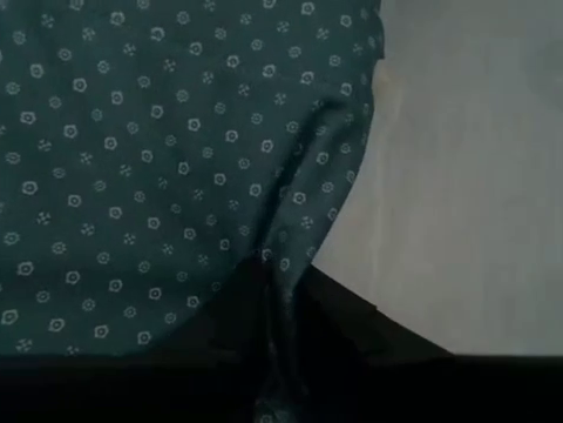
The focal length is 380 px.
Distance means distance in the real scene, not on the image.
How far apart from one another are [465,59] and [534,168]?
4.6 centimetres

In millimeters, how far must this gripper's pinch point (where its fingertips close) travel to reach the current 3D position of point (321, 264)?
14

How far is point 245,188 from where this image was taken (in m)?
0.114

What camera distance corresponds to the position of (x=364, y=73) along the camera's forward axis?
0.124m

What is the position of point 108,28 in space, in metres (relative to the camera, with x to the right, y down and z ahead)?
(-0.054, -0.057, 0.115)

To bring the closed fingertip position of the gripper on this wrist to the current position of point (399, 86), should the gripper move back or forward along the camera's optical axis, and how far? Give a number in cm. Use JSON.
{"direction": "forward", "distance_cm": 2.9}

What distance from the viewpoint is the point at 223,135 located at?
4.62 inches

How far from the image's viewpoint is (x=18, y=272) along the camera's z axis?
0.098m

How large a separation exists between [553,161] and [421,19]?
2.74 inches

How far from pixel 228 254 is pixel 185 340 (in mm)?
51

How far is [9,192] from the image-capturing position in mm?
102

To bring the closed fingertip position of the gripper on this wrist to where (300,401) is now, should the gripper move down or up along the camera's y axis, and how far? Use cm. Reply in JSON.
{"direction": "down", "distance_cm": 2.9}

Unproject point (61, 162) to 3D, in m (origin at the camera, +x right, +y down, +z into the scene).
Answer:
(-0.066, -0.015, 0.108)

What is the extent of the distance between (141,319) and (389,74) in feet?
0.382

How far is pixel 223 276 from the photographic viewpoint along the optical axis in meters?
0.111

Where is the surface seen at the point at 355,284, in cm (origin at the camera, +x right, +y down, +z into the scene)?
(2.2, 2.2, 11.8)

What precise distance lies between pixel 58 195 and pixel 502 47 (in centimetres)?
16.6

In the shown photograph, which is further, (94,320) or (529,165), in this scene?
(529,165)

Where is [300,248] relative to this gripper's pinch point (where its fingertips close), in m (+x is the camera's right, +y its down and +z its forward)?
(0.005, -0.010, -0.006)

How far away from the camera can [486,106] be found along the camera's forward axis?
14.3 cm

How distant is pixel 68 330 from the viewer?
0.098m

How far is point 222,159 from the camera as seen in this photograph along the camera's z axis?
116 mm

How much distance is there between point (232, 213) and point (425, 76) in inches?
3.42
